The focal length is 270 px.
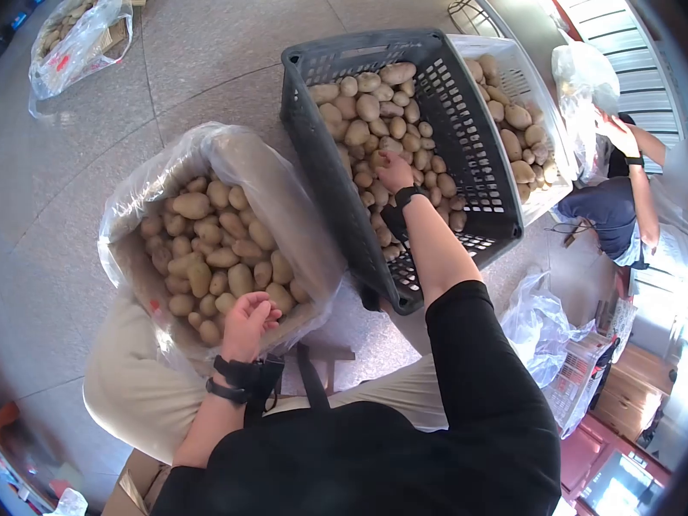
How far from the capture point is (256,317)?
13.90 inches

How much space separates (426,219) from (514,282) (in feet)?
2.375

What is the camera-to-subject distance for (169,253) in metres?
0.475

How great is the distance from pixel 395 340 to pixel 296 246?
46.8 centimetres

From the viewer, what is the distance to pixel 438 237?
1.114ft

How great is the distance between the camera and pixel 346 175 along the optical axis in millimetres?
358

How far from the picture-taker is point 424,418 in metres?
0.326

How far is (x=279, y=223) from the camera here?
0.450 m

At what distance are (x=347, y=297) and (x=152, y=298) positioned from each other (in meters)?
0.473

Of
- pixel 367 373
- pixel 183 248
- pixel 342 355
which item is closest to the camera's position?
pixel 183 248

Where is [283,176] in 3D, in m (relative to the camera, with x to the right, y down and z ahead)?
(-0.118, -0.161, 0.498)

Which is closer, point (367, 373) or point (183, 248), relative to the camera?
point (183, 248)

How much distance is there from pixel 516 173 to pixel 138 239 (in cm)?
88.0

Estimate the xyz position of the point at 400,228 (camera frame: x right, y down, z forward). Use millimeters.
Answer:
(95, -49, 432)

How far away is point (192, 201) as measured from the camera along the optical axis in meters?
0.449

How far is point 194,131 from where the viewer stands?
1.272 ft

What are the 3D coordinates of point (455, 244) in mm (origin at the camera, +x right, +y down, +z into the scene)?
(145, -18, 322)

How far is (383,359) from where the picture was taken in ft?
2.513

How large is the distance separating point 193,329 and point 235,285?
145mm

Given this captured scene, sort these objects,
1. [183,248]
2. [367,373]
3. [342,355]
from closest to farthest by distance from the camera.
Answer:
1. [183,248]
2. [342,355]
3. [367,373]

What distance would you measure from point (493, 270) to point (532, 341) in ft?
1.059
